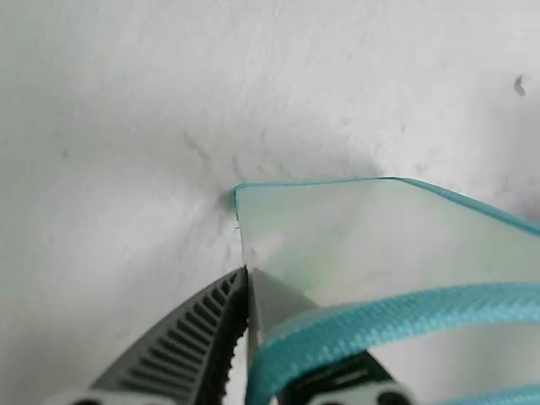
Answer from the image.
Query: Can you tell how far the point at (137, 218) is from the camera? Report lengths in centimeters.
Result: 27.5 centimeters
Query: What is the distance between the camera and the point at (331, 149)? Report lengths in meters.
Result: 0.280 meters
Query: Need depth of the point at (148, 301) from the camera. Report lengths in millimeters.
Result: 270 millimeters
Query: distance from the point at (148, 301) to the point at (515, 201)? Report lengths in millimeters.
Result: 272 millimeters
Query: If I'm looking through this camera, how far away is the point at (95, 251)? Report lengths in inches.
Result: 10.7 inches
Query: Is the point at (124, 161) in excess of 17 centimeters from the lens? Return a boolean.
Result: true
